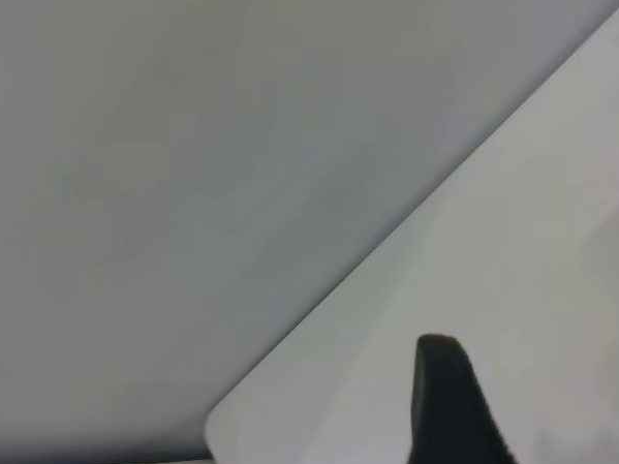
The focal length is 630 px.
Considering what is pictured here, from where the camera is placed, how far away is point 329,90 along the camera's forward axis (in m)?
0.46

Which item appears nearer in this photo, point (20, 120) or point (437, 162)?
point (20, 120)

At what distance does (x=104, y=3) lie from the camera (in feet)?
1.09

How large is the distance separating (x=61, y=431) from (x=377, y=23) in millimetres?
450

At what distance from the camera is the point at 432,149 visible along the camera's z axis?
589 millimetres

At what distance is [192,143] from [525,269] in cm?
32.1

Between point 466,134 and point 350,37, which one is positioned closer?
point 350,37

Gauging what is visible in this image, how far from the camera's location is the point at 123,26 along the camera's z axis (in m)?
0.35

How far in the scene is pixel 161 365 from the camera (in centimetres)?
59.7

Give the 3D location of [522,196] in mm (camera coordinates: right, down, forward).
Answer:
(197, -33, 591)

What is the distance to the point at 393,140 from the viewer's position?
547 millimetres

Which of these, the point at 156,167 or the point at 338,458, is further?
the point at 338,458

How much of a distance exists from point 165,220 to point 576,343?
352 mm

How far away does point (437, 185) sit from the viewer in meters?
0.64

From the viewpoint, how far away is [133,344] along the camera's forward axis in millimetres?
552

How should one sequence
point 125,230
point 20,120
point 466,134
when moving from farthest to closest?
point 466,134, point 125,230, point 20,120

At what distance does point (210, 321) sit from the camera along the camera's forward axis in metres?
0.59

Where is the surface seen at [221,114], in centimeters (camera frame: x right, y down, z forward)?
(-5.9, -7.9, 42.4)

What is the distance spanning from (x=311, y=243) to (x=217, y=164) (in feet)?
0.53

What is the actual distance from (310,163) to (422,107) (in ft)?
0.36

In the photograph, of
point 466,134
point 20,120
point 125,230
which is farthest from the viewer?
point 466,134

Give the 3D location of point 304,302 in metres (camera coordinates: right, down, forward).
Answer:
(-0.005, 0.074, 0.659)

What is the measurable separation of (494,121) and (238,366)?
36.3 cm
